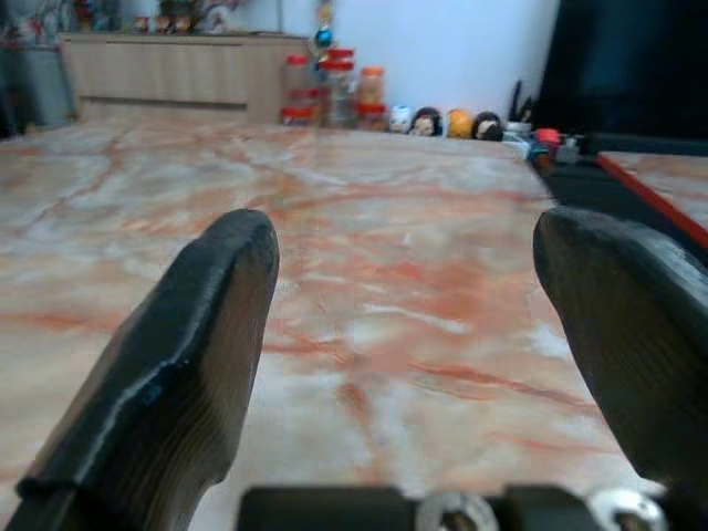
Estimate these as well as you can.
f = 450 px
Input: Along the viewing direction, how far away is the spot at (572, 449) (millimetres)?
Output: 197 mm
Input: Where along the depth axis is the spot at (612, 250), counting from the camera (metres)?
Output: 0.07 m
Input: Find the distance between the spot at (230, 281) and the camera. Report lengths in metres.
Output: 0.07 m
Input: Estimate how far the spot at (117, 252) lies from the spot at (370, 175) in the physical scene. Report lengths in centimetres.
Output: 35 cm
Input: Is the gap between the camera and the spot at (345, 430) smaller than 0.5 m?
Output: yes
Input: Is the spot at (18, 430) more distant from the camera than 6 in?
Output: yes
